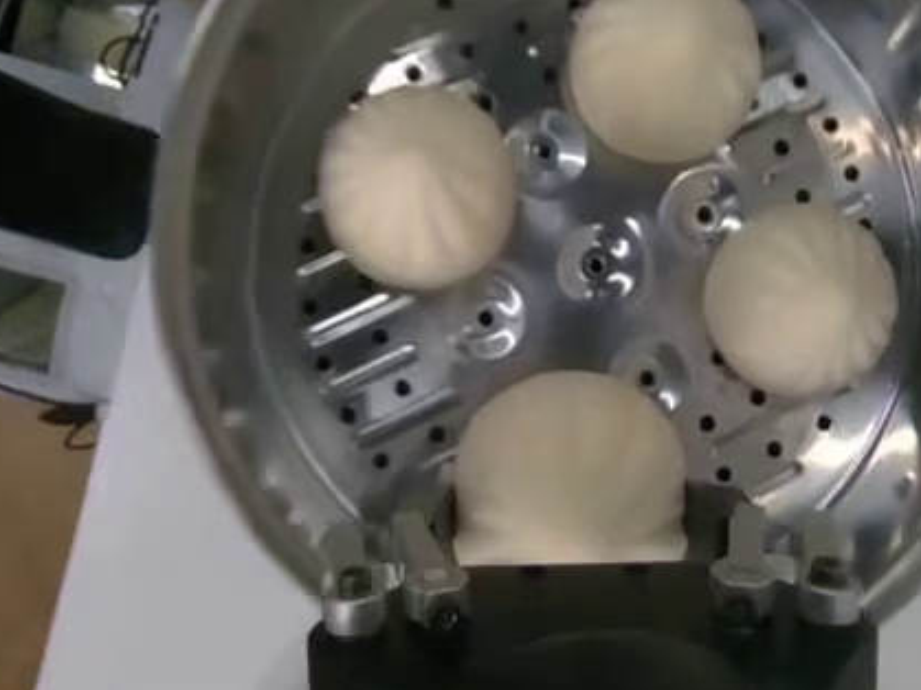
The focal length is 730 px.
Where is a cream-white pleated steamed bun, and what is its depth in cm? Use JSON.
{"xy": [418, 168], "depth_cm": 25.0}
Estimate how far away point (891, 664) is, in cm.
46.5
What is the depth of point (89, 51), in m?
1.00
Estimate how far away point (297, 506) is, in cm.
25.8
